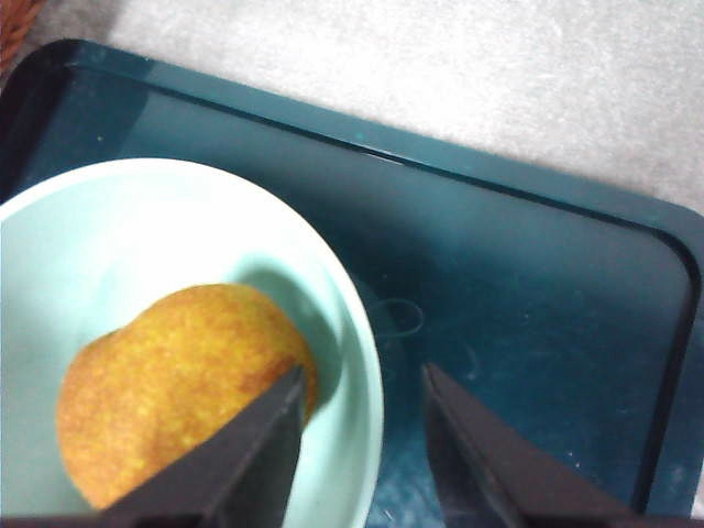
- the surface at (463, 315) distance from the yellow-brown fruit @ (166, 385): 9.2 cm
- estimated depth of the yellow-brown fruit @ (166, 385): 11.5 cm
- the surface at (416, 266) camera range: 16.6 cm
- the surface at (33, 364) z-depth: 14.5 cm
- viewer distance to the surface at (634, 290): 15.7 cm
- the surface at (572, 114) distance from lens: 17.3 cm
